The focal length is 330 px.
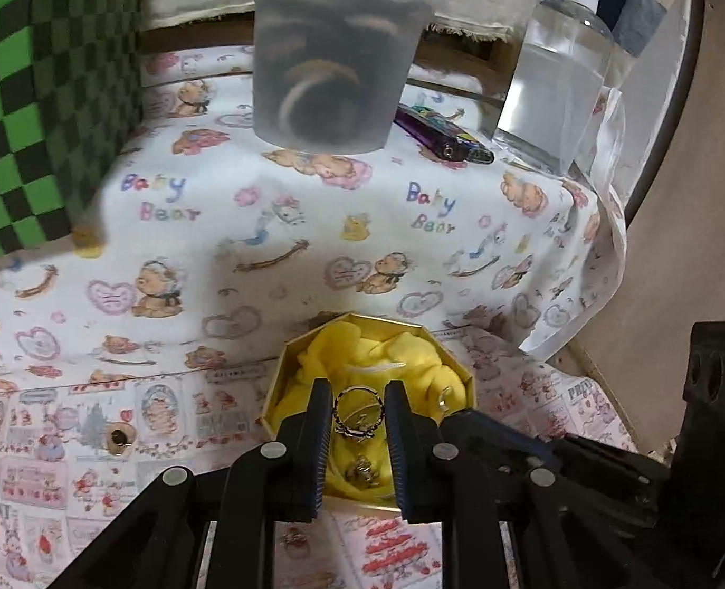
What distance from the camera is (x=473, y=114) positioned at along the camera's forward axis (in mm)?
239

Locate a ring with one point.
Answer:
[358,411]

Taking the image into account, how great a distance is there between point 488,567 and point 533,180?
0.688ft

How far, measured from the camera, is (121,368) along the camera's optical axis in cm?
16.9

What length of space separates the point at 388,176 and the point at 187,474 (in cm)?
14.1

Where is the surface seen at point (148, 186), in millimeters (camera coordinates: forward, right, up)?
(107, -88, 46)

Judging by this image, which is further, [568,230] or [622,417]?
[622,417]

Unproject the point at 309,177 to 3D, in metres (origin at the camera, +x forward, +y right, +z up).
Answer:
(0.131, -0.022, 0.050)

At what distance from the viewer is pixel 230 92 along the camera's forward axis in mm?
170

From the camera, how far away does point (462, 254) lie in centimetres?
19.1

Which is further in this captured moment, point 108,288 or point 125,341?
point 125,341

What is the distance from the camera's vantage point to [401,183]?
0.484 feet

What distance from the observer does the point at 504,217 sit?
18.2 cm

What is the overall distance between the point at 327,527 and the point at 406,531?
1.83 inches

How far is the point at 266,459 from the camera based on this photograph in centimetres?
7.2

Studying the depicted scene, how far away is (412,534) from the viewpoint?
0.149 metres

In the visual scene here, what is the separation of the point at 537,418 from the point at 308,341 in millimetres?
197

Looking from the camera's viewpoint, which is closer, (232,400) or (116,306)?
(116,306)
